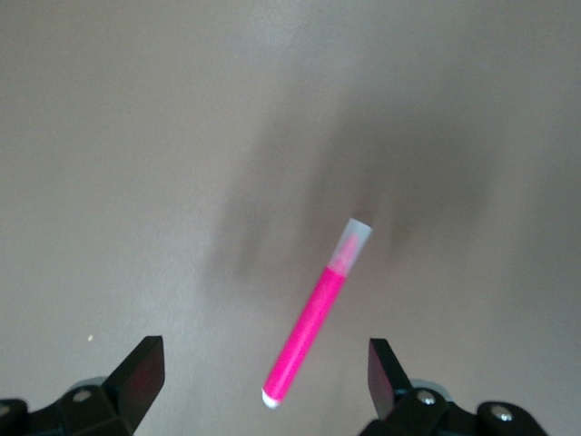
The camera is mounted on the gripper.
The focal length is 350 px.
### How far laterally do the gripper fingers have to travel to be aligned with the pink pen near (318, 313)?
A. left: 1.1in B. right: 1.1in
B.

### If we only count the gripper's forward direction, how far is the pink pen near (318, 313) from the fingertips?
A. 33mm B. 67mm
B.

